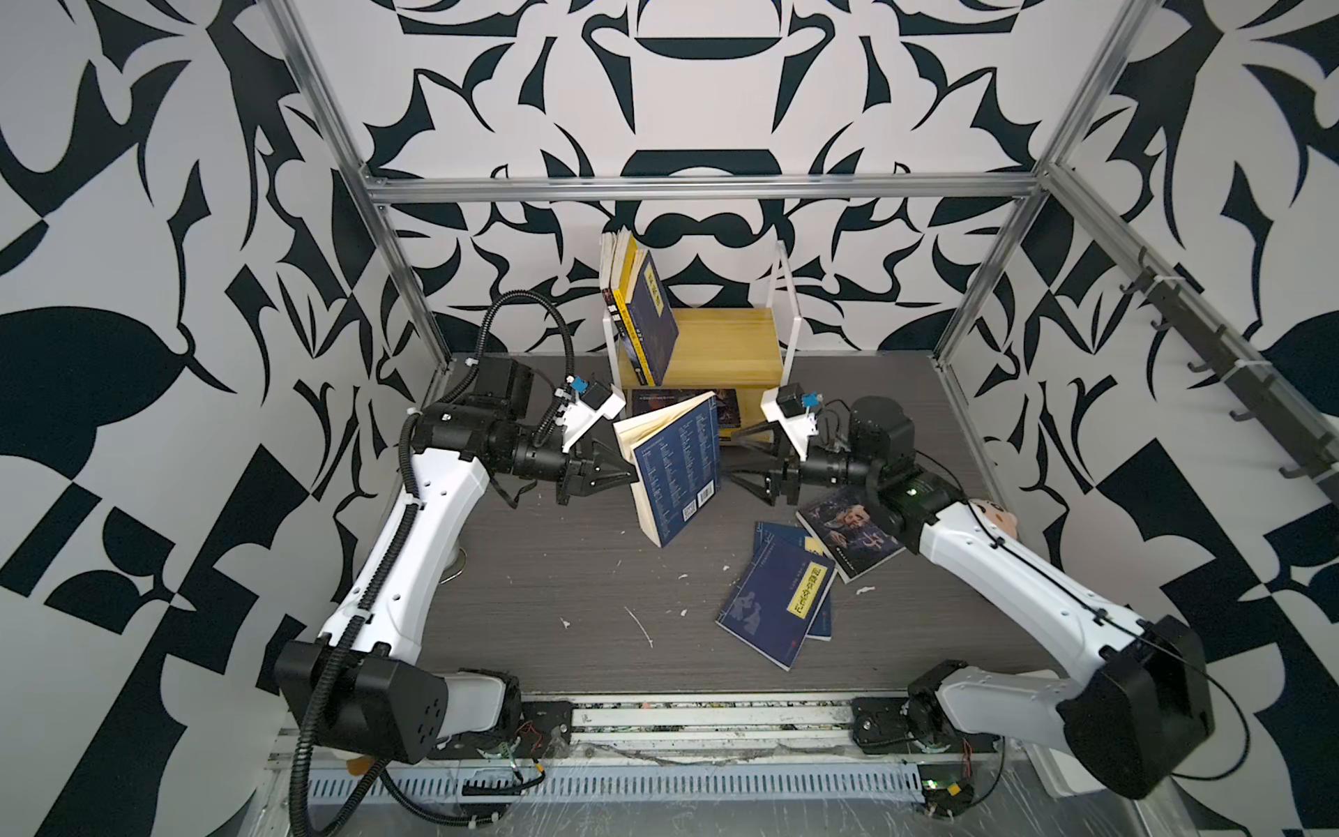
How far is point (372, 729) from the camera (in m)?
0.403
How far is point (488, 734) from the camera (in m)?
0.684
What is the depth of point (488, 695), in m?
0.621
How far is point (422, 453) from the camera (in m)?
0.498
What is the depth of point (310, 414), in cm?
84.7
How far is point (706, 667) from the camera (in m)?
0.811
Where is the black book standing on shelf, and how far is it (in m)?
(611, 301), 0.764 m
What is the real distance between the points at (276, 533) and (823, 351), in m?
1.120
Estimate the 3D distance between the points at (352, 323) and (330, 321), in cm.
5.4
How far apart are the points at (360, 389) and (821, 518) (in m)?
0.871
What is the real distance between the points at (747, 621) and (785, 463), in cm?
33.1
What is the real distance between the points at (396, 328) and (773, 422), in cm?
85.5
